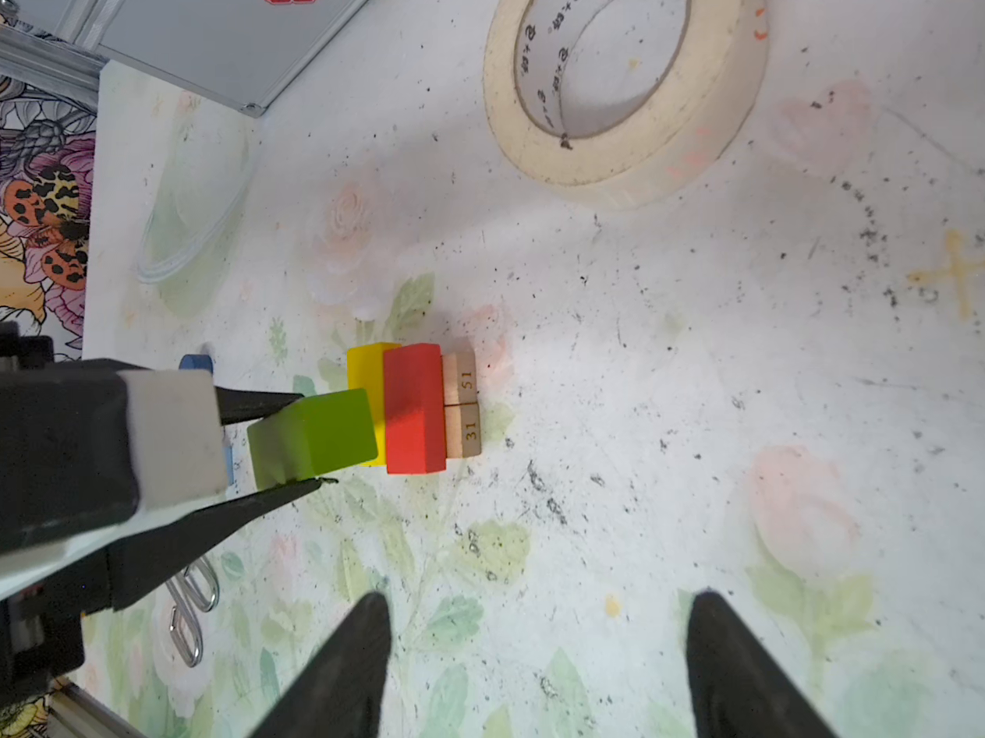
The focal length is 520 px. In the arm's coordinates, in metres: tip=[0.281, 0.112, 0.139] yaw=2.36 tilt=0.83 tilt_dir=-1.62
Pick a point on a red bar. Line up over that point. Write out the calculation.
Red bar: pixel (409, 365)
Where the gripper would land: (736, 497)
Offset right in the image ~ -0.149 m
Offset up in the image ~ 0.049 m
Image right, in the arm's axes = (cos(yaw), sin(yaw)) = (cos(2.36), sin(2.36)) = (-0.710, 0.704)
Image up, in the arm's axes = (-sin(yaw), cos(yaw)) = (-0.704, -0.710)
Move = offset right * image right + offset up * image up = -0.149 * (-0.710, 0.704) + 0.049 * (-0.704, -0.710) = (0.071, -0.140) m
Goal = tip + move = (0.281, 0.112) + (0.071, -0.140) = (0.352, -0.028) m
Length of the move = sqrt(0.071**2 + (-0.140)**2) = 0.157 m
Lined up already (within 0.02 m)? 0.157 >= 0.02, so no
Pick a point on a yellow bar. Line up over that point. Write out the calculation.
Yellow bar: pixel (363, 358)
Where the gripper would land: (736, 497)
Offset right in the image ~ -0.186 m
Offset up in the image ~ 0.053 m
Image right, in the arm's axes = (cos(yaw), sin(yaw)) = (cos(2.36), sin(2.36)) = (-0.710, 0.704)
Image up, in the arm's axes = (-sin(yaw), cos(yaw)) = (-0.704, -0.710)
Move = offset right * image right + offset up * image up = -0.186 * (-0.710, 0.704) + 0.053 * (-0.704, -0.710) = (0.095, -0.169) m
Goal = tip + move = (0.281, 0.112) + (0.095, -0.169) = (0.376, -0.057) m
Length of the move = sqrt(0.095**2 + (-0.169)**2) = 0.194 m
Lined up already (within 0.02 m)? 0.194 >= 0.02, so no
